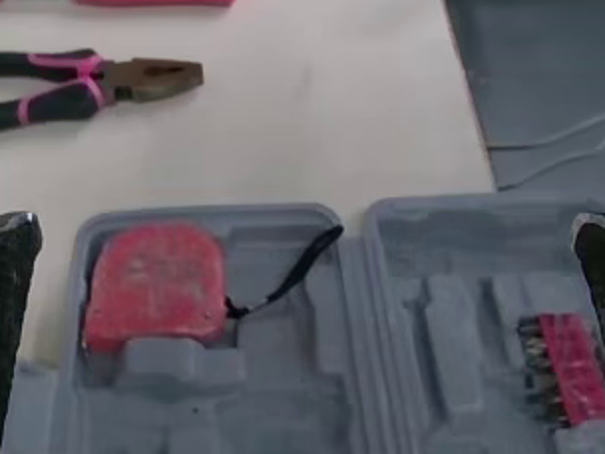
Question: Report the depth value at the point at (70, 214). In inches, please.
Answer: ~14.7 in

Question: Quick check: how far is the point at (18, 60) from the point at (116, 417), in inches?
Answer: ~8.5 in

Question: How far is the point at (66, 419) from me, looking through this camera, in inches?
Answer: ~11.6 in

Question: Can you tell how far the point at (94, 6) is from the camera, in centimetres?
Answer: ~46.9 cm

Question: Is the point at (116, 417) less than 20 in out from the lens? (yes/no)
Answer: Yes

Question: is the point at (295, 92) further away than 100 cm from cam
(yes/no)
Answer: No

